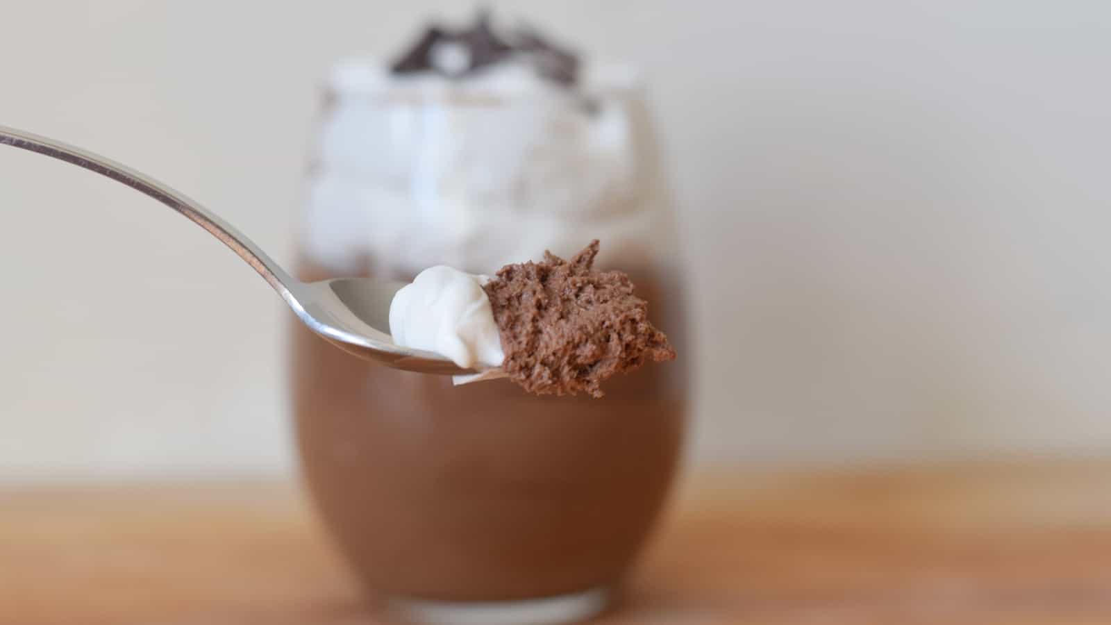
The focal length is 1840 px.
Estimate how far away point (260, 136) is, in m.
0.525
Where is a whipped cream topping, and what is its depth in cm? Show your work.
Pixel: (481, 169)
Edge pixels: (311, 176), (658, 162)
Apparent size = √((658 - 311)² + (176 - 162)²) = 347 px
True size ≈ 7.6 cm
Depth = focal length · true size / apparent size = 1840 · 7.6 / 347 = 40.3 cm
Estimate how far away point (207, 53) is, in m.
0.519
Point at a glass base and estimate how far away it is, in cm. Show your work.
Pixel: (505, 610)
Edge pixels: (394, 610), (608, 602)
Apparent size = √((608 - 394)² + (610 - 602)²) = 214 px
True size ≈ 4.9 cm
Depth = focal length · true size / apparent size = 1840 · 4.9 / 214 = 42.1 cm
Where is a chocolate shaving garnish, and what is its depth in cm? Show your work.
Pixel: (490, 51)
Edge pixels: (401, 55), (577, 58)
Apparent size = √((577 - 401)² + (58 - 55)²) = 176 px
True size ≈ 4.0 cm
Depth = focal length · true size / apparent size = 1840 · 4.0 / 176 = 41.8 cm
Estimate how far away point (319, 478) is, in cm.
42.1
